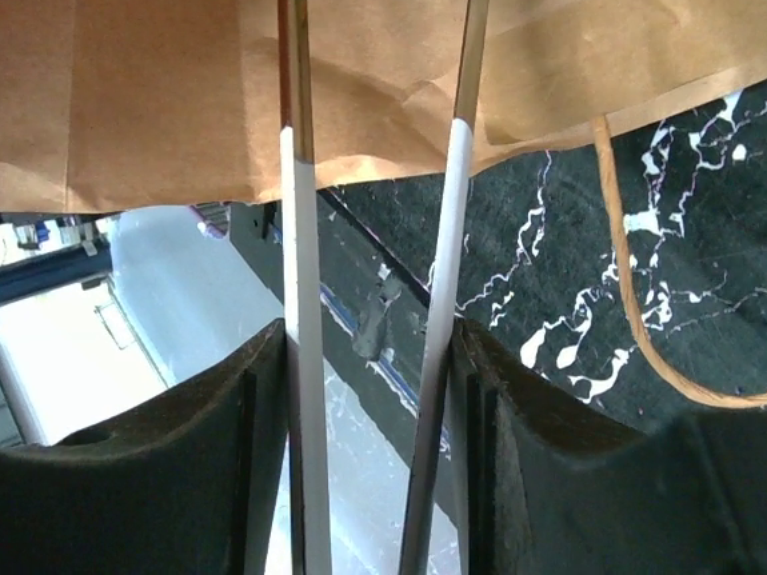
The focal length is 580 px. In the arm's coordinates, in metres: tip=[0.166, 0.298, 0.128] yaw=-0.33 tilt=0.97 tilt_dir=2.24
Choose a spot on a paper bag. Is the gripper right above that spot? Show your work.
Paper bag: at (59, 58)
Spot straight below the gripper: (609, 229)
Error right in the image ≈ -0.125 m
Error up in the image ≈ 0.060 m
Image right, in the arm's axes = (cos(yaw), sin(yaw)) = (cos(-0.33), sin(-0.33)) = (0.946, -0.324)
Image up, in the arm's axes = (-sin(yaw), cos(yaw)) = (0.324, 0.946)
Move = error right × image right + error up × image up = -0.125 × (0.946, -0.324) + 0.060 × (0.324, 0.946) = (-0.099, 0.097) m
New position = tip + move = (0.166, 0.298) + (-0.099, 0.097) = (0.067, 0.395) m
Length of the move = √((-0.099)² + 0.097²) = 0.139 m
Lined up (within 0.02 m)? 0.139 ≥ 0.02, so no
